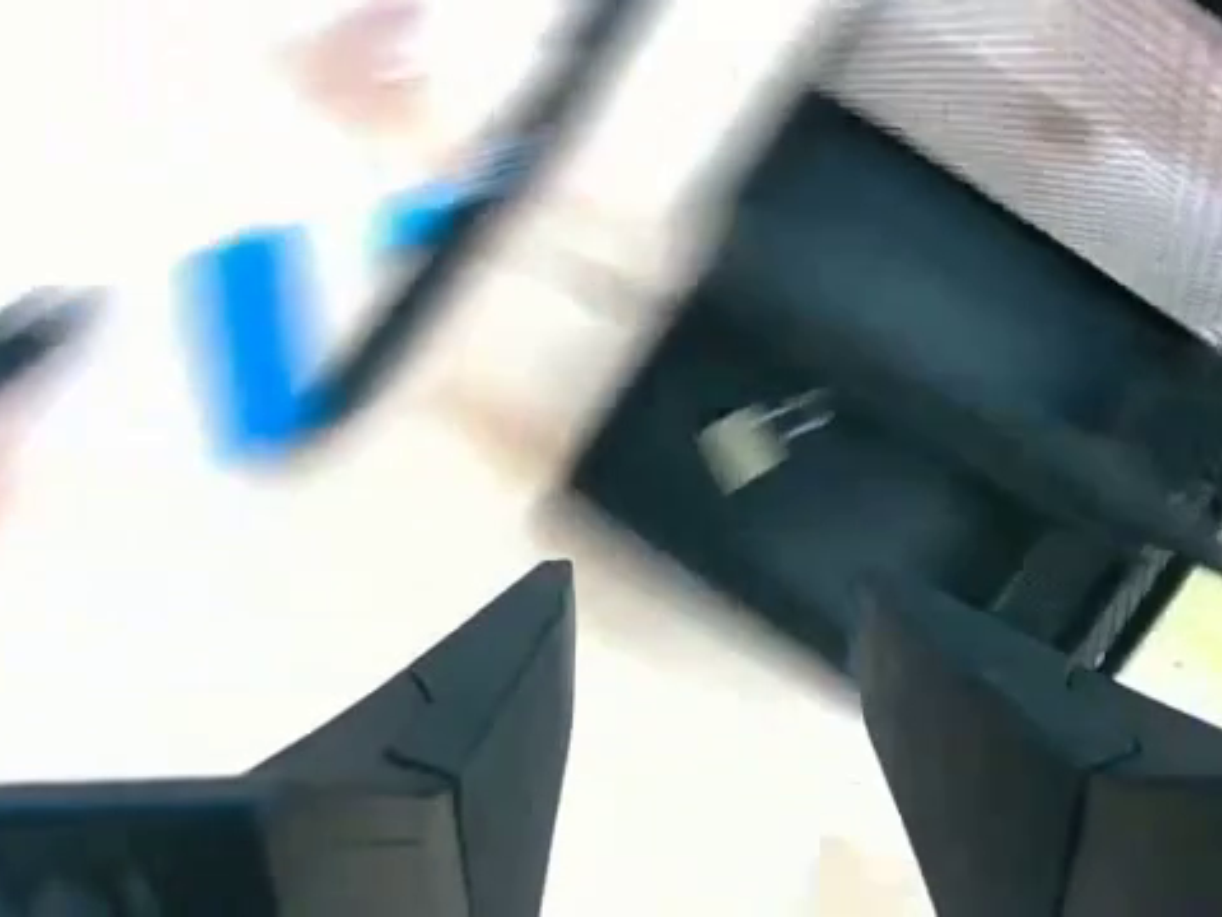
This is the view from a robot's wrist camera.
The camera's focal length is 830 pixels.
Query: What's the grasp width for the small binder clip @ <744, 441>? (Unit: millimeters) Answer in JSON.
Result: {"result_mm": 14}
Query: The small binder clip @ <744, 441> — how long is it? (Unit: millimeters) Answer in JSON.
Result: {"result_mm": 31}
